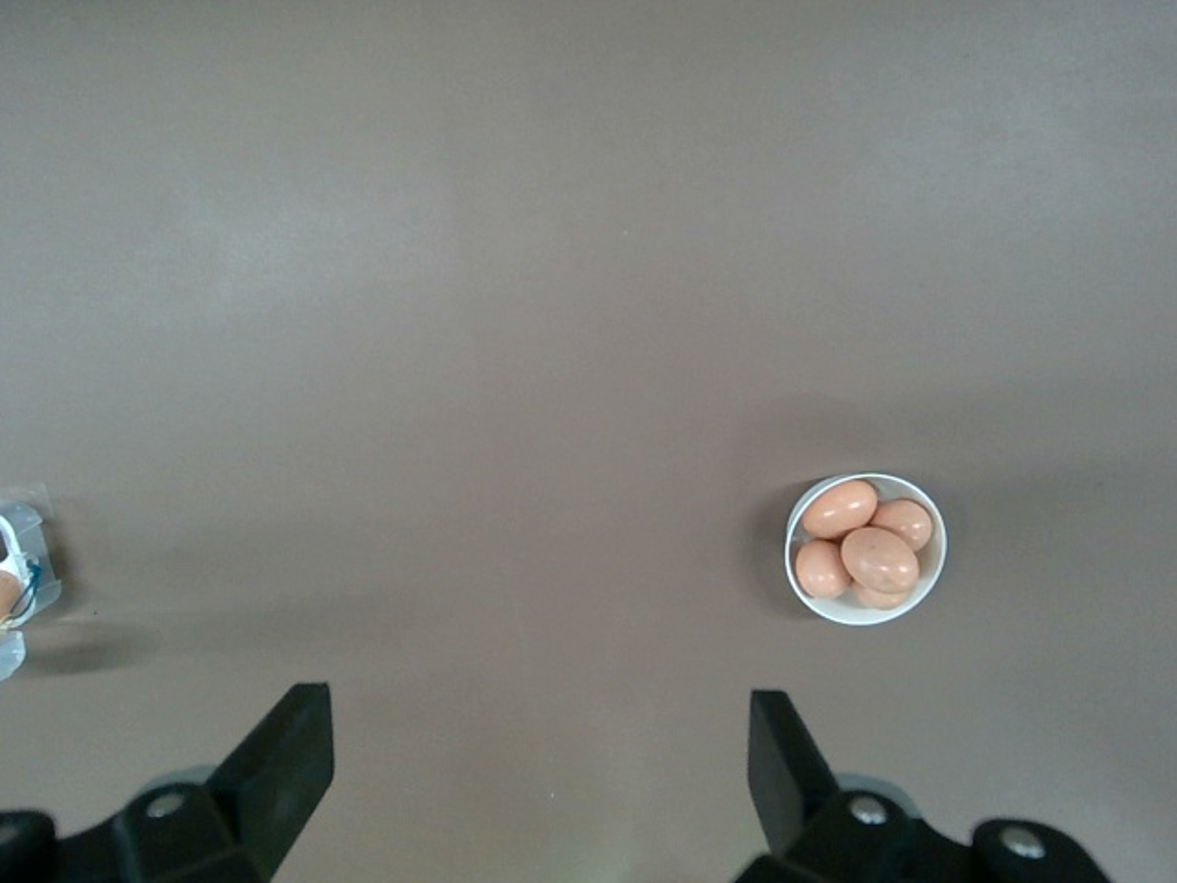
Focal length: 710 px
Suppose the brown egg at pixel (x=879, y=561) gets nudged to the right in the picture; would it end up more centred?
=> no
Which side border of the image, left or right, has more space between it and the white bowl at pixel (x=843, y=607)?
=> left
